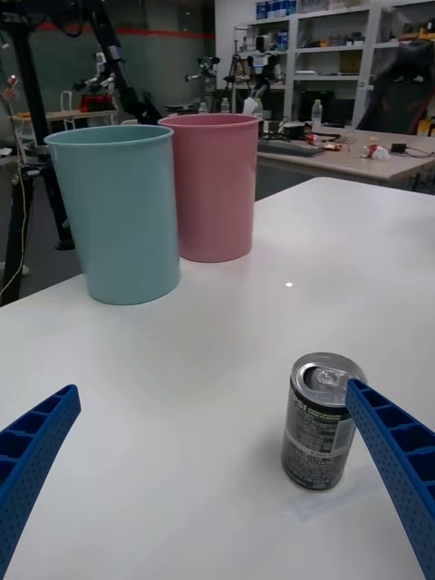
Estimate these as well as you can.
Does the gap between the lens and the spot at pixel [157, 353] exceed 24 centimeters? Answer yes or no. yes
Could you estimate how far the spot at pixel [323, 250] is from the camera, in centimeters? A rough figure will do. Estimated at 66 centimeters.
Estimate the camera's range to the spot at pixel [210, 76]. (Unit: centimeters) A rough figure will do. Somewhere near 723 centimeters.
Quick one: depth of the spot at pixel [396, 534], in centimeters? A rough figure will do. I'd say 26 centimeters.
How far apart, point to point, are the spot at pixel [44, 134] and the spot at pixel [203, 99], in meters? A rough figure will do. Best guess: 8.22 meters.
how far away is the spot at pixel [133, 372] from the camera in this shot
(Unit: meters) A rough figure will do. I'd say 0.40 meters.
